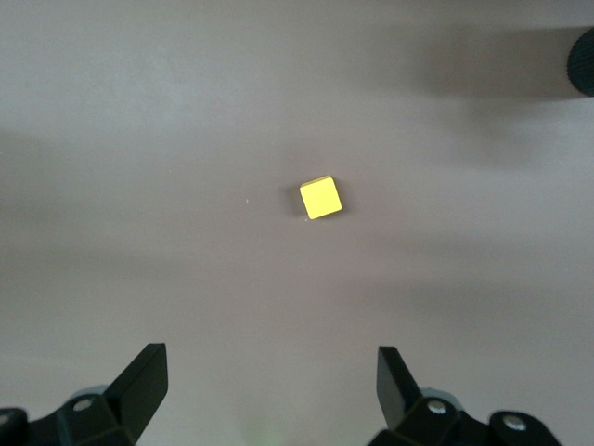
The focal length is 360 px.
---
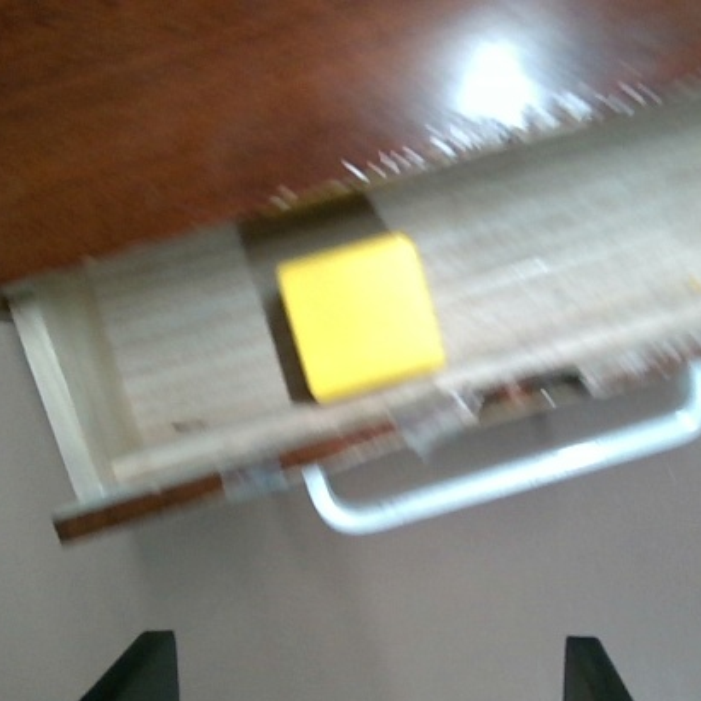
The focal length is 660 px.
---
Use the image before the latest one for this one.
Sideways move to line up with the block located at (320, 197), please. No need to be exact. For the block located at (320, 197): 45 mm to the right.
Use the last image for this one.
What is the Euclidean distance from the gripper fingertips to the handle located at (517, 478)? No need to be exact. Approximately 151 mm.
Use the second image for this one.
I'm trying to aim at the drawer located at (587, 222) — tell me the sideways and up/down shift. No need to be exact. 87 mm to the right and 129 mm up in the gripper's frame.
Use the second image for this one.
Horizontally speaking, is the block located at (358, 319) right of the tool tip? no
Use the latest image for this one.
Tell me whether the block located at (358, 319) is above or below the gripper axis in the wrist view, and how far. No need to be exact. Just 84 mm up.
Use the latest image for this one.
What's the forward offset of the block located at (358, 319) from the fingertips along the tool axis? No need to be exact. Estimated 91 mm.
